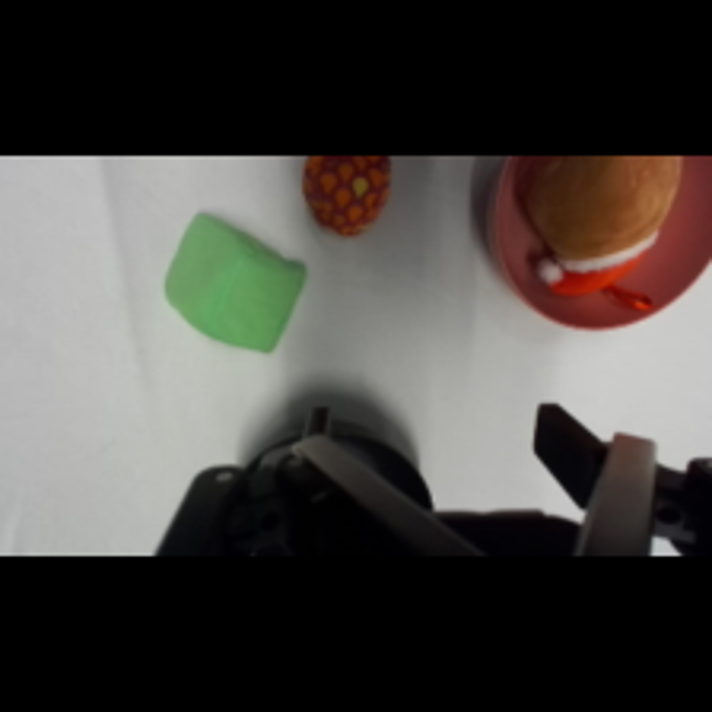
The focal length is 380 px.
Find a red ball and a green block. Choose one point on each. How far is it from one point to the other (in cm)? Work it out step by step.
Red ball: at (348, 189), depth ~ 26.3 cm
Green block: at (236, 281), depth ~ 28.5 cm
Difference across the image ~ 10.2 cm
Depth difference = 28.5 - 26.3 = 2.2 cm
Straight-line distance = sqrt(difference across the image**2 + depth difference**2) = sqrt(10.2**2 + 2.2**2) = 10.4 cm
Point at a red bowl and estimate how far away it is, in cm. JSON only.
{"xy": [541, 284], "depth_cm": 32.6}
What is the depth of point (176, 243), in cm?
31.5
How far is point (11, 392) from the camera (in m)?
0.339
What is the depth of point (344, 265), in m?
0.328
